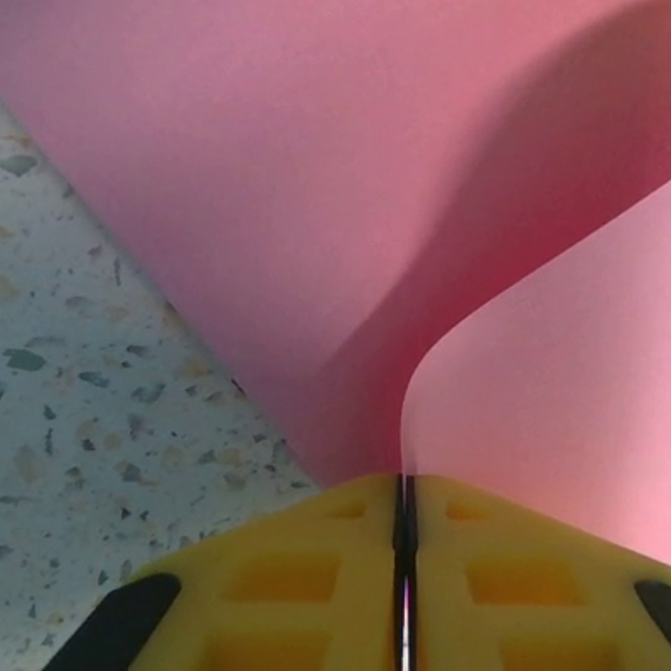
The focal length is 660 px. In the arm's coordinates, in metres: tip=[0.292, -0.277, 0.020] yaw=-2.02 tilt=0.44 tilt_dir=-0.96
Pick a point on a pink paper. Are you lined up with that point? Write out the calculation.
Pink paper: pixel (422, 135)
Spot straight below the gripper: (394, 481)
Error right in the picture ~ 0.003 m
Error up in the picture ~ 0.053 m
Picture right, in the arm's axes = (cos(yaw), sin(yaw)) = (cos(-2.02), sin(-2.02)) = (-0.434, -0.901)
Picture up, in the arm's axes = (-sin(yaw), cos(yaw)) = (0.901, -0.434)
Move = error right * picture right + error up * picture up = 0.003 * (-0.434, -0.901) + 0.053 * (0.901, -0.434) = (0.046, -0.026) m
Goal = tip + move = (0.292, -0.277) + (0.046, -0.026) = (0.338, -0.303) m
Distance to move = sqrt(0.046**2 + (-0.026)**2) = 0.053 m
Lined up (within 0.02 m)? 0.053 >= 0.02, so no
